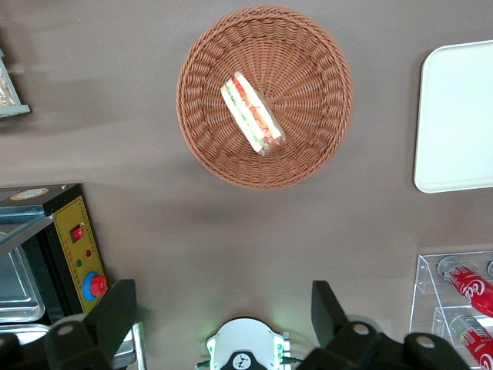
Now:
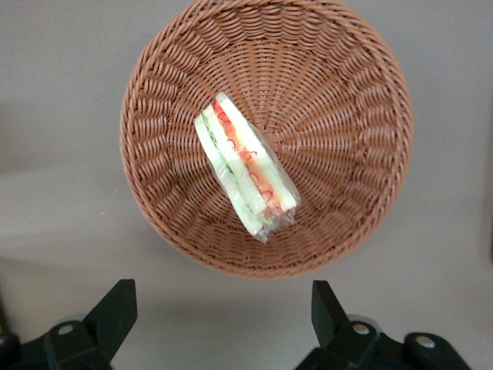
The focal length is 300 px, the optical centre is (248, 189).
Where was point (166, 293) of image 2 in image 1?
[198, 206]
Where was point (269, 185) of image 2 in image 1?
[266, 125]
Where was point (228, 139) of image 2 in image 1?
[242, 99]
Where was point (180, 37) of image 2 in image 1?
[214, 37]
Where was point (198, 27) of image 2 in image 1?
[224, 31]
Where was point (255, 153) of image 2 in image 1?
[258, 107]
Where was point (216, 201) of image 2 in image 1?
[233, 142]
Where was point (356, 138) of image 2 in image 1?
[322, 100]
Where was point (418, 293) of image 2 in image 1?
[365, 205]
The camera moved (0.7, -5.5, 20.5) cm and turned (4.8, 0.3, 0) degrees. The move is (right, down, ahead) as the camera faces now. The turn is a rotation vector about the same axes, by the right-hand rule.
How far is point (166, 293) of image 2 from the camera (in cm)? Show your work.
Same point in image 1: (198, 206)
Lens distortion: small
Corrected for the turn = (198, 206) rotated by (-4.8, -0.3, 0) degrees = (196, 231)
Disparity in y = 231 - 293 = -62 px
Pixels from centre = 231 - 189 = 42 px
Depth = (focal length * move down - pixels from centre * move ahead) / disparity = (300 * (-5.5) - 42 * 20.5) / (-62) = (-1650 - 861) / (-62) = -2511 / (-62) = 40.5 cm
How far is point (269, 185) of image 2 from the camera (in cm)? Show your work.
Same point in image 1: (266, 125)
Lens distortion: small
Corrected for the turn = (266, 125) rotated by (-4.8, -0.3, 0) degrees = (264, 151)
Disparity in y = 151 - 185 = -34 px
Pixels from centre = 151 - 189 = -38 px
Depth = (focal length * move down - pixels from centre * move ahead) / disparity = (300 * (-5.5) - (-38) * 20.5) / (-34) = (-1650 - (-779)) / (-34) = -871 / (-34) = 25.6 cm
